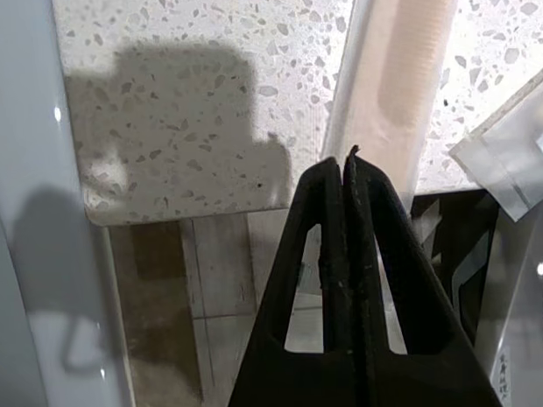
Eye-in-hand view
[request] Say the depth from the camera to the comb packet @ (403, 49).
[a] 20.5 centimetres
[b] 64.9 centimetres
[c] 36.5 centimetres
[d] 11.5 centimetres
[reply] a
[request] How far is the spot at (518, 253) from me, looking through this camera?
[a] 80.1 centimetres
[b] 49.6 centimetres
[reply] a
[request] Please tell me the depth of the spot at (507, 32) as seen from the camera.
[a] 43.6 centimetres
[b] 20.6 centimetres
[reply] b
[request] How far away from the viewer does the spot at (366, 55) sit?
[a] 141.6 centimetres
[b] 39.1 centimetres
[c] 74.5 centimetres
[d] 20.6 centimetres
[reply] d
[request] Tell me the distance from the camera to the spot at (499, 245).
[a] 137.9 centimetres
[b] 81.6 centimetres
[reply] b
